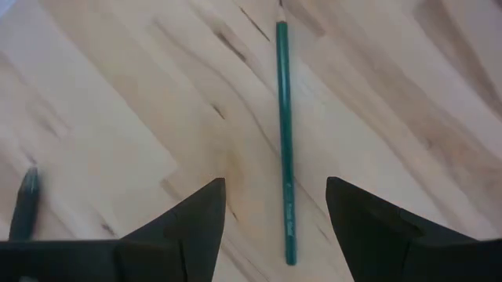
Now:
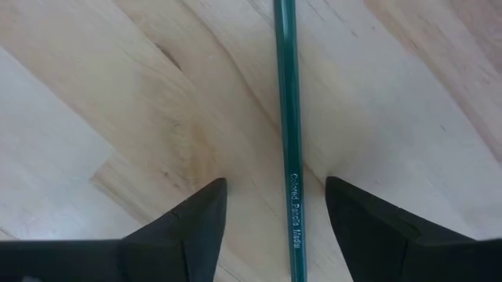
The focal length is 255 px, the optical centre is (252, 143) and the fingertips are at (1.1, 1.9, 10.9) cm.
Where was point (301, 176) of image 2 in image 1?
[293, 185]
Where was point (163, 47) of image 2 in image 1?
[215, 105]
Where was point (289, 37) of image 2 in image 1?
[286, 106]
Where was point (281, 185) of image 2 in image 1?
[279, 191]
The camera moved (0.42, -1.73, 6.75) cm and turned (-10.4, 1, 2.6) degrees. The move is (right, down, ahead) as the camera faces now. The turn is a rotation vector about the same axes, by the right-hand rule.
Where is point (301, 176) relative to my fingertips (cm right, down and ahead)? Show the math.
Same point in image 1: (293, 185)
Lens distortion: small
With the camera's turn undone = (293, 185) rotated by (10.4, -1, -2.6) degrees = (289, 137)
Disparity in y = 137 - 176 = -39 px
Pixels from centre = 137 - 143 = -6 px
Depth = (focal length * move down - pixels from centre * move ahead) / disparity = (255 * (-1.73) - (-6) * 6.75) / (-39) = (-441.15 - (-40.5)) / (-39) = -400.65 / (-39) = 10.3 cm
Right of the camera = (x - centre x) * depth / focal length = (301 - 252) * 10.3 / 255 = 2.0 cm
Down from the camera = (y - centre y) * depth / focal length = (176 - 143) * 10.3 / 255 = 1.3 cm
From the fingertips = (right, down, depth) - fingertips = (2.0, 1.3, 10.3) - (1.1, 1.9, 10.9) = (0.9, -0.6, -0.6) cm
Would the fingertips close on that exact spot? yes
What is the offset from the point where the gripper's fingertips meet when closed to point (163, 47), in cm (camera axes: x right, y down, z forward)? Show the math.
Same point in image 1: (215, 105)
Lens distortion: small
With the camera's turn undone = (215, 105) rotated by (10.4, -1, -2.6) degrees = (206, 58)
Disparity in x = 206 - 163 = 43 px
Pixels from centre = 206 - 252 = -46 px
Depth = (focal length * move right - pixels from centre * move ahead) / disparity = (255 * 0.42 - (-46) * 6.75) / 43 = (107.1 - (-310.5)) / 43 = 417.6 / 43 = 9.7 cm
Right of the camera = (x - centre x) * depth / focal length = (163 - 252) * 9.7 / 255 = -3.4 cm
Down from the camera = (y - centre y) * depth / focal length = (47 - 143) * 9.7 / 255 = -3.7 cm
From the fingertips = (right, down, depth) - fingertips = (-3.4, -3.7, 9.7) - (1.1, 1.9, 10.9) = (-4.5, -5.6, -1.2) cm
Would the fingertips close on that exact spot? no
